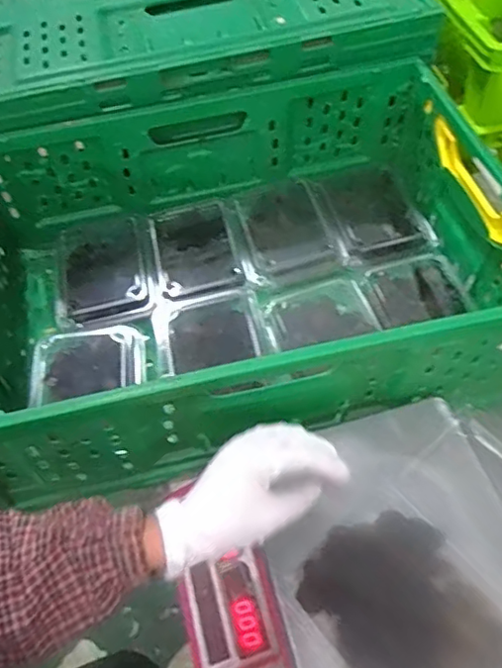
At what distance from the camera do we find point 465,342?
55.3 centimetres

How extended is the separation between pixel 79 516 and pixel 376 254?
51.3cm

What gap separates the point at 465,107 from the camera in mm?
914

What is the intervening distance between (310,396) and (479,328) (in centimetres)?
17.2

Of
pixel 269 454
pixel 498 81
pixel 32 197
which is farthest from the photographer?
pixel 498 81

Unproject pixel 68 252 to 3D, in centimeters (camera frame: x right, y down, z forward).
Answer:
(-26.8, -12.0, 82.1)

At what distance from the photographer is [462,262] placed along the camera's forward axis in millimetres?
747

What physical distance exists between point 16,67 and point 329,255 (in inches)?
18.48

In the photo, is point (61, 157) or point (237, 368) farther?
point (61, 157)

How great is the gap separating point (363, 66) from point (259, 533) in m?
0.593

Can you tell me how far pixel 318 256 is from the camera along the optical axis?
77.7 centimetres

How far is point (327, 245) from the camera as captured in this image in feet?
2.546

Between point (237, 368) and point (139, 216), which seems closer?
point (237, 368)

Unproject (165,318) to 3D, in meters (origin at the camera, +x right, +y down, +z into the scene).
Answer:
(-0.112, -0.022, 0.743)

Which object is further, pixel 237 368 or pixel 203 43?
pixel 203 43

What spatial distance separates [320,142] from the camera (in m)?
0.810

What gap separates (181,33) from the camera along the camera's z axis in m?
0.705

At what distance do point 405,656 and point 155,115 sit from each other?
0.621 meters

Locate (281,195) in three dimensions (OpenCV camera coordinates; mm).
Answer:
(47, -216, 874)

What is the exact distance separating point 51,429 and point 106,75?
433mm

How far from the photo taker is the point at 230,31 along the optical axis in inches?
27.66

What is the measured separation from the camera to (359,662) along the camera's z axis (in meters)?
0.481

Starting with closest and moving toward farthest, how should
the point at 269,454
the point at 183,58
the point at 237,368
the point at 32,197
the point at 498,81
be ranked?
the point at 269,454 < the point at 237,368 < the point at 183,58 < the point at 32,197 < the point at 498,81
